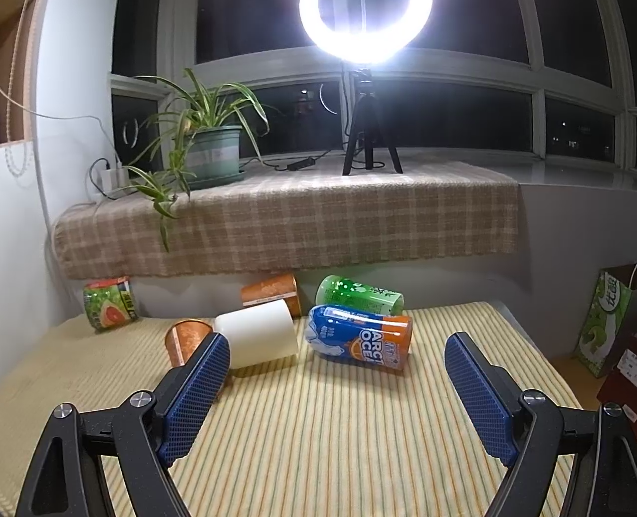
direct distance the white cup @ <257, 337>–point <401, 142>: 1056 millimetres
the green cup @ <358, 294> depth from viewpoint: 413 millimetres
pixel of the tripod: <366, 113>
